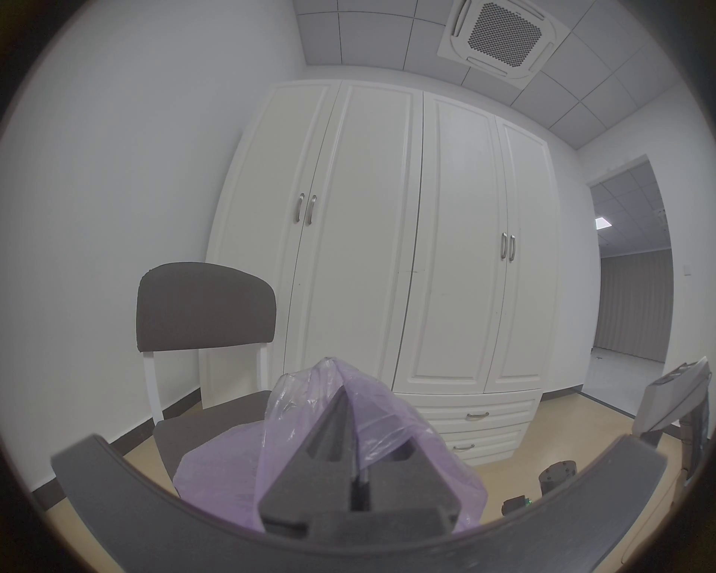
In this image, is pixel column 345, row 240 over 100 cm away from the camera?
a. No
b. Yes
a. No
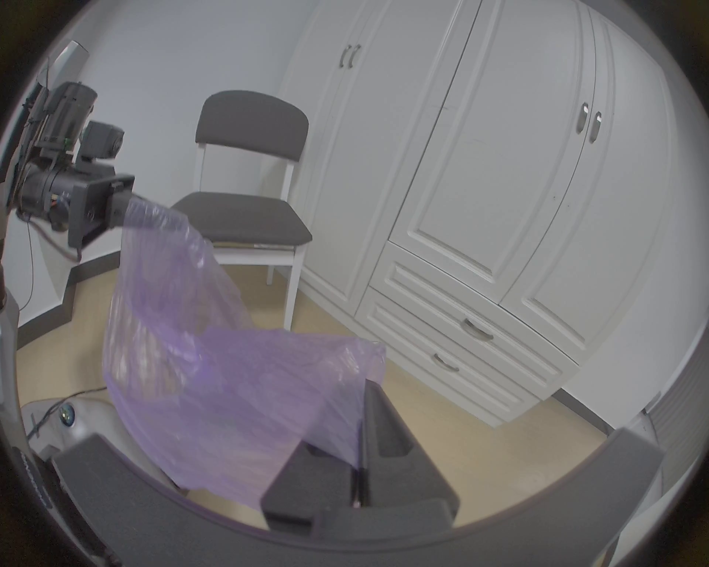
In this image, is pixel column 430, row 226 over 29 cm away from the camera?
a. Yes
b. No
a. Yes
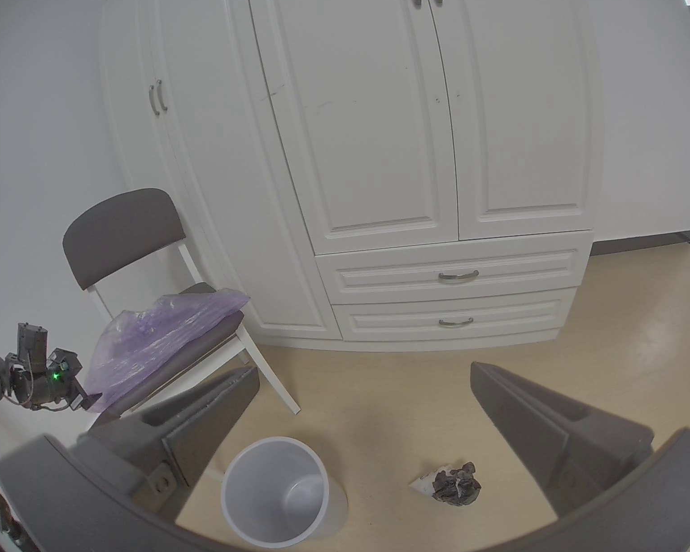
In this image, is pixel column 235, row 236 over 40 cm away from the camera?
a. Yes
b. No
a. Yes
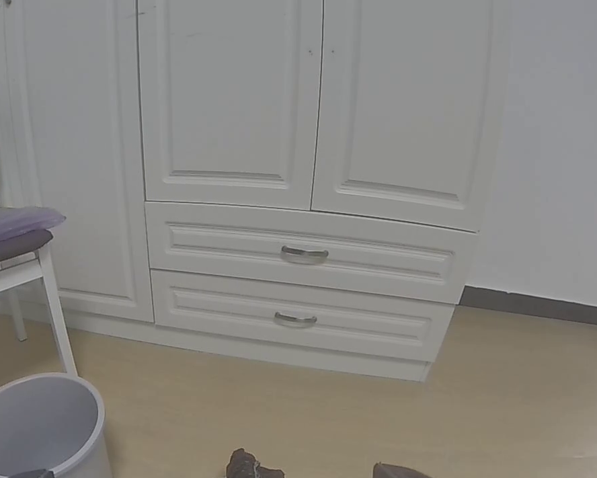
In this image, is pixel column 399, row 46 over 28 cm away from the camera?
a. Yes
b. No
a. Yes
